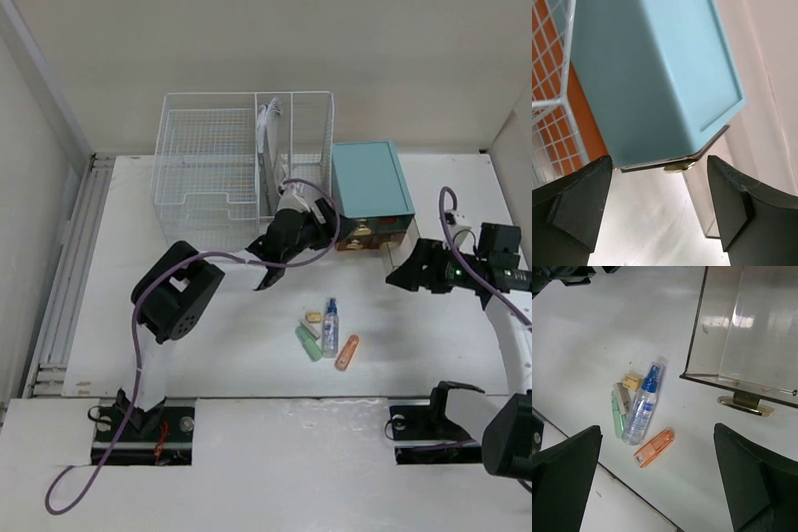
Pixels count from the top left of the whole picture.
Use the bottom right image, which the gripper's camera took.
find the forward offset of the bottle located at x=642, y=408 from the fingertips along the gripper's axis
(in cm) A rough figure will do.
12
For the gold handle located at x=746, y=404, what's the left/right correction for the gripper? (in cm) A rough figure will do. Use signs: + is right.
6
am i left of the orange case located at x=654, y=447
no
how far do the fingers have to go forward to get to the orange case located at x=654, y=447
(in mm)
78
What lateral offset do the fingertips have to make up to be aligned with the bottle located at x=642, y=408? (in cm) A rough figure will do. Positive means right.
-3
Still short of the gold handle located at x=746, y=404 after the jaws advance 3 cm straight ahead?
no
